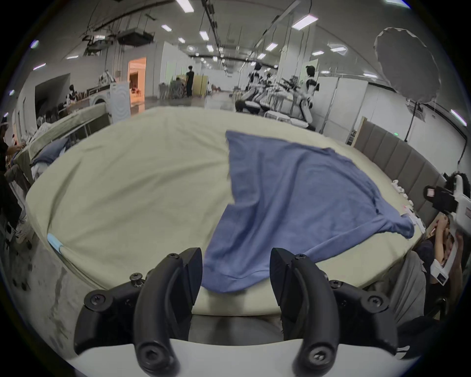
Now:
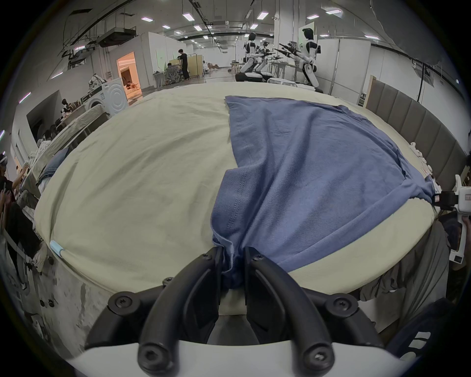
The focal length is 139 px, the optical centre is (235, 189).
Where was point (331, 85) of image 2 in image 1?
[324, 121]
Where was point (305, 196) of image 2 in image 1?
[284, 232]
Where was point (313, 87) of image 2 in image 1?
[307, 123]
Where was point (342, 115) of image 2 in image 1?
[327, 158]
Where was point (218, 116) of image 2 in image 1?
[219, 150]
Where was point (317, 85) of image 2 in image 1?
[310, 121]
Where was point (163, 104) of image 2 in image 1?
[167, 124]
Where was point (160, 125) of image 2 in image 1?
[165, 149]
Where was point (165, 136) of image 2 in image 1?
[171, 162]
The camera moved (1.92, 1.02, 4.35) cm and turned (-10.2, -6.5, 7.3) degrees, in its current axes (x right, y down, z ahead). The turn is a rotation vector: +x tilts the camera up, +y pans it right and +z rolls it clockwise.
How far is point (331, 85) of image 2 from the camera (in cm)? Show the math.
In image 1: (324, 121)
Lens distortion: too large to triangulate
Estimated depth ≈ 222.7 cm
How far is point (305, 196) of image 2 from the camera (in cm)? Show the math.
In image 1: (284, 232)
Lens distortion: too large to triangulate
Estimated depth ≈ 14.5 cm
